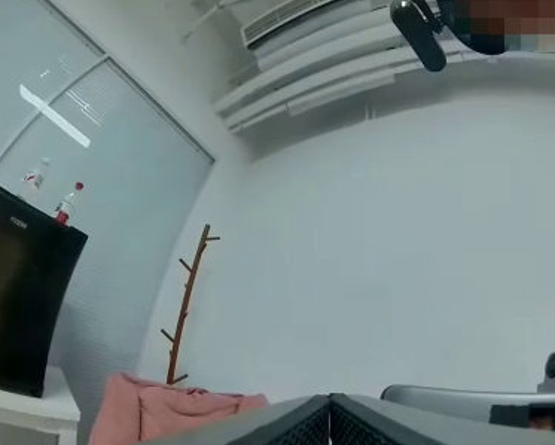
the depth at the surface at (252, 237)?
about 143.9 centimetres
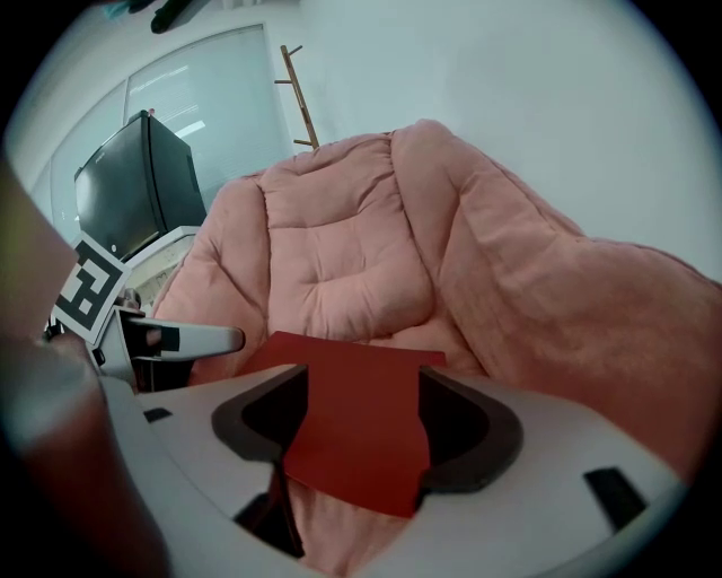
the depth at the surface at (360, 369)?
about 18.3 centimetres
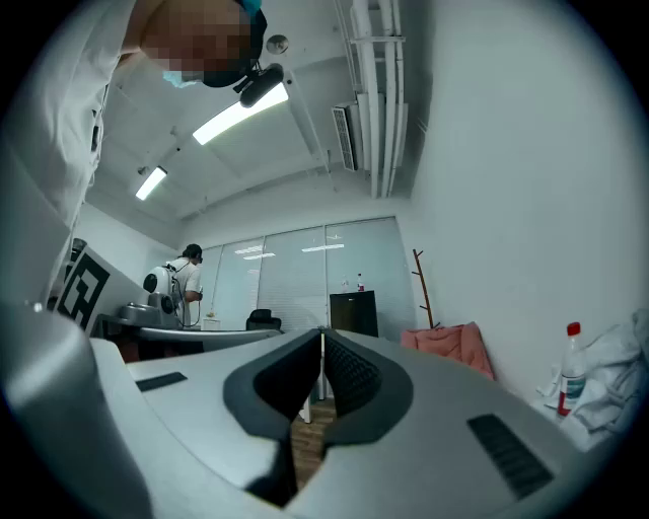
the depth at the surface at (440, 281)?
about 144.5 centimetres
